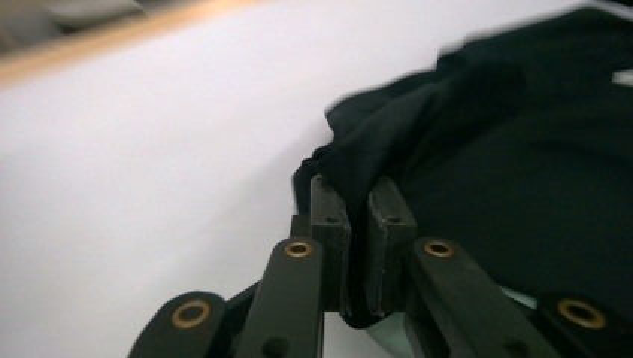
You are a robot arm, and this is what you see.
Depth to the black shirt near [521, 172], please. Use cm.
18.5

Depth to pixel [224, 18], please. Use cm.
31.8

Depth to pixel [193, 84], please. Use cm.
25.7

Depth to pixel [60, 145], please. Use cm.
21.9

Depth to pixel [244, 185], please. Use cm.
19.7

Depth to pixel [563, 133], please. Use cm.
20.3

